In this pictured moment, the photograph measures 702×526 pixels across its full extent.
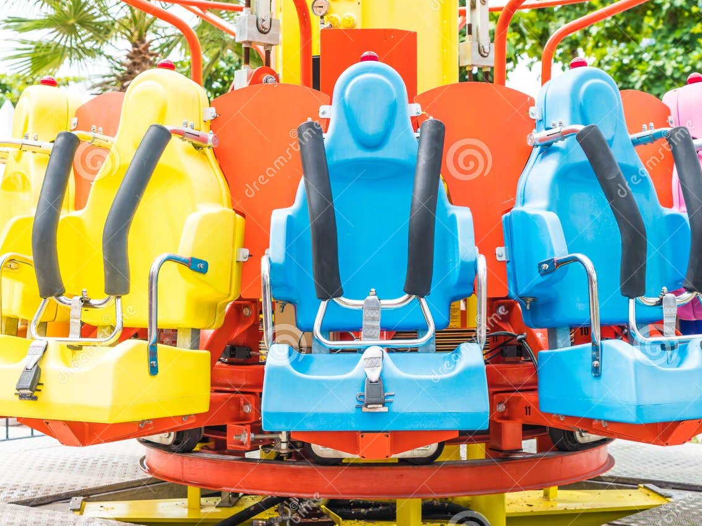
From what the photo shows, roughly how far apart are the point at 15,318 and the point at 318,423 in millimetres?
1956

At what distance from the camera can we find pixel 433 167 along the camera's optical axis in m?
2.53

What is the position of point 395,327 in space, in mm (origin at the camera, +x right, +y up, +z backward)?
(140, -200, -2758)

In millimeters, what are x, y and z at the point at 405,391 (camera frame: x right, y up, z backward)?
(151, -360, -2474)

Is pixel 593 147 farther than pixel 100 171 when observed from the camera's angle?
No

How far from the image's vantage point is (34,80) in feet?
41.5

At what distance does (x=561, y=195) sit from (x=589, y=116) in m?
0.30

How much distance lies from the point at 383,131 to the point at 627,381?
1.07m

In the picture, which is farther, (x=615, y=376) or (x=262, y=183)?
(x=262, y=183)

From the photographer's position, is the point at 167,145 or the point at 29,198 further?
the point at 29,198

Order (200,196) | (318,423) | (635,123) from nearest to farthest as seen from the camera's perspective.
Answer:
(318,423) < (200,196) < (635,123)

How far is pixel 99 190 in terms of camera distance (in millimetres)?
3234

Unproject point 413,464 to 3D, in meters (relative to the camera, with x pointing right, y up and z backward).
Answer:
(0.24, -0.76, -3.33)

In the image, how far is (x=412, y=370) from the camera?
257 cm

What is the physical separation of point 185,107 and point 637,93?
1.96m

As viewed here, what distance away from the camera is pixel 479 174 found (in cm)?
332

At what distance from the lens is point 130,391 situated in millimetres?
2710

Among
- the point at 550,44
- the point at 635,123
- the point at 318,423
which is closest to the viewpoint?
the point at 318,423

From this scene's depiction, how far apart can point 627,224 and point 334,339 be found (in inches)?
41.2

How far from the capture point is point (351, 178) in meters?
2.85

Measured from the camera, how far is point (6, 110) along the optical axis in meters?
7.04

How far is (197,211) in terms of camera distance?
3027 millimetres

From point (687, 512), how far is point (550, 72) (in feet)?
7.52
